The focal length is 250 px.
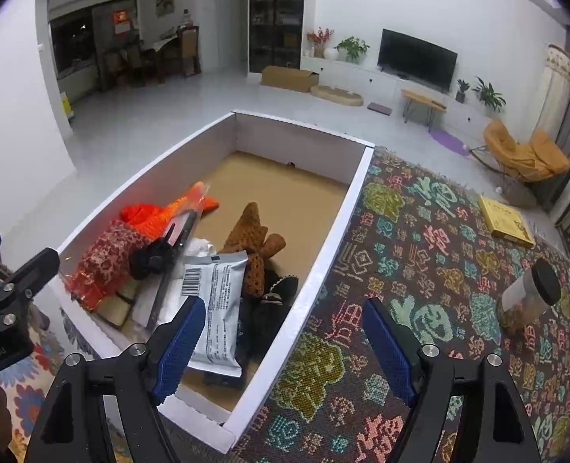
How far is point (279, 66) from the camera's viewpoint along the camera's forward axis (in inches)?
109.31

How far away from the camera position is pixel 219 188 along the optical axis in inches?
17.85

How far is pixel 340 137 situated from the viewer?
41.5cm

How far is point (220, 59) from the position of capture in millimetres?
3431

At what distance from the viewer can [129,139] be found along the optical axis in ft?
6.251

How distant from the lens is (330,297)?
312mm

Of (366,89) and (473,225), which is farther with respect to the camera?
(366,89)

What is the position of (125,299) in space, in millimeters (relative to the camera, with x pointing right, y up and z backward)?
(-212, -90, -270)

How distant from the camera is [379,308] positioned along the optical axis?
96mm

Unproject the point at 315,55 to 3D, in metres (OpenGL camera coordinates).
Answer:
(0.397, 2.237, -2.514)

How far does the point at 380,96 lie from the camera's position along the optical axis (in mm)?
2386

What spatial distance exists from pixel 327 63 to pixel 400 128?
1272mm

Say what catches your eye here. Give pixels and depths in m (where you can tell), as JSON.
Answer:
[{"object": "rug", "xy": [423, 269], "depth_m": 0.340}, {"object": "yellow book", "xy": [505, 221]}, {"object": "white cardboard box", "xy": [332, 249], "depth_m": 0.223}, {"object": "black lid", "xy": [547, 282]}, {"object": "silver packet", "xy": [217, 301], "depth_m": 0.217}]

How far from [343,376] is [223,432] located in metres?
0.165

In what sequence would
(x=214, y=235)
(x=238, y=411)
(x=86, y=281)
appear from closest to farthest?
(x=238, y=411)
(x=86, y=281)
(x=214, y=235)

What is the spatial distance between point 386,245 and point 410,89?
8.898ft

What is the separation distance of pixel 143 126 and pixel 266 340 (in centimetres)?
262.8

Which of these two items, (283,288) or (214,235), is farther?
(214,235)
